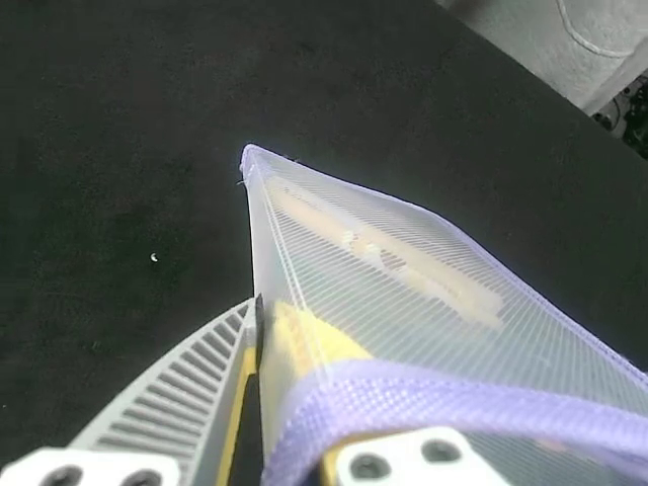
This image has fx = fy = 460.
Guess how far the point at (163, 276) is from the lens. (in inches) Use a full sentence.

The point at (163, 276) sits 10.4 inches from the camera.

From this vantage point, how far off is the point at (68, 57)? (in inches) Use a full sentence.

The range from the camera to the point at (68, 57) is 10.8 inches.

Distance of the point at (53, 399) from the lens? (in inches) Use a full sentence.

The range from the camera to the point at (53, 399) is 9.8 inches.

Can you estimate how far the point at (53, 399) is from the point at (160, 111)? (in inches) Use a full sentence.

The direct distance between the point at (160, 111) and the point at (53, 399) works out to 6.8 inches.

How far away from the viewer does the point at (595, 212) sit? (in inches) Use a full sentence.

The camera is separated from the point at (595, 212) by 12.7 inches.

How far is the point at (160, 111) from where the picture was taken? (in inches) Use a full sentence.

In camera coordinates, the point at (160, 111) has a depth of 10.9 inches.

